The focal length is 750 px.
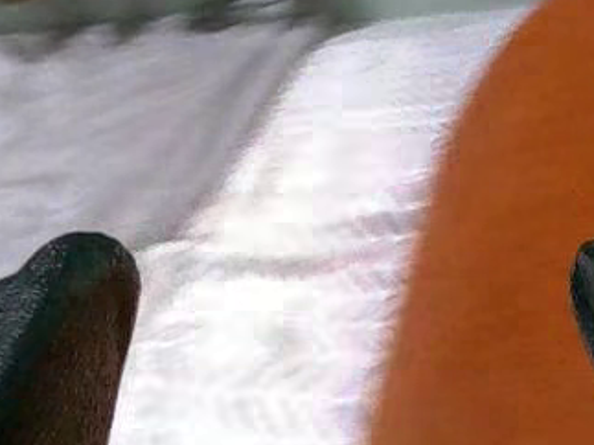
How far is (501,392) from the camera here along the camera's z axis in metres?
0.25

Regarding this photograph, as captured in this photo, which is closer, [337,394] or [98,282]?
[98,282]

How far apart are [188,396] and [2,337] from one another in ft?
1.51

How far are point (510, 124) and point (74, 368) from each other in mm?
354

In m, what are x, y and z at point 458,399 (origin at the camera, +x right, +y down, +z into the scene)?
(0.058, 0.063, 0.264)

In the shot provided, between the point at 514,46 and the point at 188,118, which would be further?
the point at 188,118

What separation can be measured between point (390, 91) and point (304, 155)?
0.16m

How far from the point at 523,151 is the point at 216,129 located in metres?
0.55

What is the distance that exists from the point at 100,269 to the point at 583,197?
246 mm

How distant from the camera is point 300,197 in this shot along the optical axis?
2.365ft

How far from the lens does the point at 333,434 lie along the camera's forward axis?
1.522ft

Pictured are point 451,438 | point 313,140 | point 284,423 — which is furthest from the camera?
point 313,140

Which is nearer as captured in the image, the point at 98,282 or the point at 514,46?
the point at 98,282

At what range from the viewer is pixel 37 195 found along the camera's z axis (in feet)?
2.65

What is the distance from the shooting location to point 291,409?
1.601 feet

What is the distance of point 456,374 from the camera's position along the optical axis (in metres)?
0.28

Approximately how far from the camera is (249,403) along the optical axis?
500 millimetres

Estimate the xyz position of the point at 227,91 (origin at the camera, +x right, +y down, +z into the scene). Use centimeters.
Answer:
(-8.8, -16.5, 93.7)

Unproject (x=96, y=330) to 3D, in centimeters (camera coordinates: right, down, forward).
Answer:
(-2.3, 1.2, 8.6)

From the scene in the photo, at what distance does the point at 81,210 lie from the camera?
0.75 metres

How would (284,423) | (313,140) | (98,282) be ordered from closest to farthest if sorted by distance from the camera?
(98,282)
(284,423)
(313,140)

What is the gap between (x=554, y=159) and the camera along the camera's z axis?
331 millimetres

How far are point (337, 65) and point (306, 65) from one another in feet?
0.15
